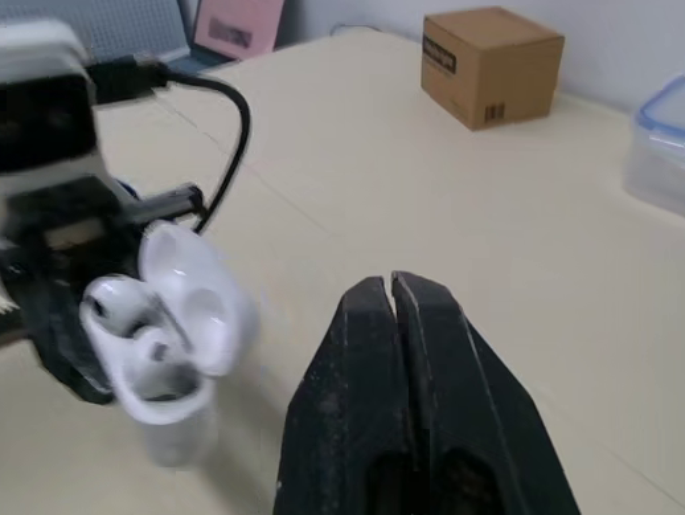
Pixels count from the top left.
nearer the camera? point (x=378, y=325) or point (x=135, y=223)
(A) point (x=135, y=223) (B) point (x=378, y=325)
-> B
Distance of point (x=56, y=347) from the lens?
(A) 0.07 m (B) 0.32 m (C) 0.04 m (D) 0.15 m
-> D
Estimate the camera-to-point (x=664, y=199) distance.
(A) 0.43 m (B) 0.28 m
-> A
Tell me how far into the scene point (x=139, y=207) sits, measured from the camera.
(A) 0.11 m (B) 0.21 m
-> B
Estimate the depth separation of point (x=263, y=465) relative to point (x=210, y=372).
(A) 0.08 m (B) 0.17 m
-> B
